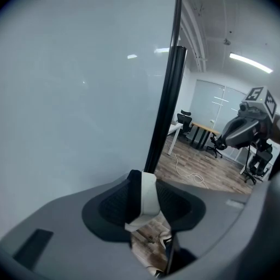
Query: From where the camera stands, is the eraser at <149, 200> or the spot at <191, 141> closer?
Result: The eraser at <149, 200>.
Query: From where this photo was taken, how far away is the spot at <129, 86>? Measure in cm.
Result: Roughly 6.9 centimeters.
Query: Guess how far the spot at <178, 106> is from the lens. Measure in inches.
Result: Roughly 95.9 inches.
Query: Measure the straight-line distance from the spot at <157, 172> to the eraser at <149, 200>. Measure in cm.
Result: Roughly 140.0 centimeters.
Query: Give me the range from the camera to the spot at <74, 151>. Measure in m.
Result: Roughly 0.055 meters.
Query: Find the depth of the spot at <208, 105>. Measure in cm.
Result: Roughly 233.4 centimeters.
